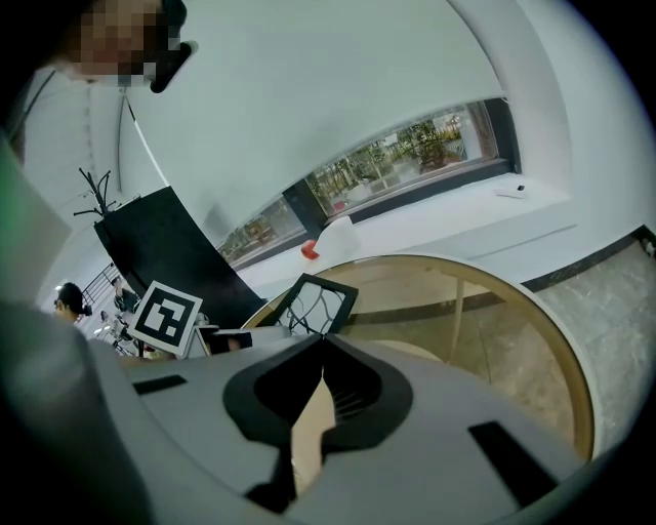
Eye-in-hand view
From the camera, the spot at pixel (224, 197) is more distant than the spot at pixel (362, 255) by 9.1 in.
In the depth comparison of the spot at pixel (213, 252) and the spot at pixel (334, 233), the closer one is the spot at pixel (334, 233).
Measured point to point, the spot at pixel (362, 255) and the spot at pixel (213, 252) are 26.8 in apart.
The range from the camera to the spot at pixel (422, 166) is 23.7 in.
The spot at pixel (305, 119) and the spot at pixel (195, 245) differ in depth, and the closer of them is the spot at pixel (305, 119).
